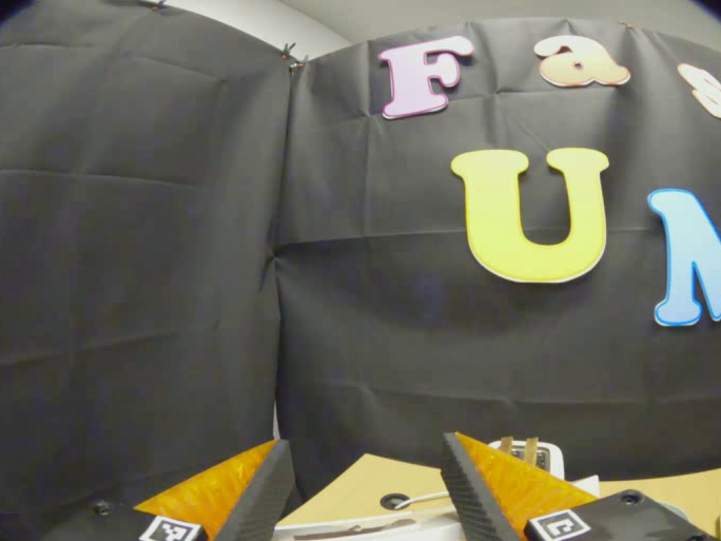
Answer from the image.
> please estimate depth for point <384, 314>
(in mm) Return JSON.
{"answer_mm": 765}
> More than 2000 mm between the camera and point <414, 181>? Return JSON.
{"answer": false}
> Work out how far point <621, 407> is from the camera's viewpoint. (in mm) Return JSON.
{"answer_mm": 486}
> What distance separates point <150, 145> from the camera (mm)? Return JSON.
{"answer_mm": 623}
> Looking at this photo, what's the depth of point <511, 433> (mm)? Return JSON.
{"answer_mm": 603}
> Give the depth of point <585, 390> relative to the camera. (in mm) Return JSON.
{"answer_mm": 538}
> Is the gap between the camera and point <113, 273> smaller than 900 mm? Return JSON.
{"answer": true}
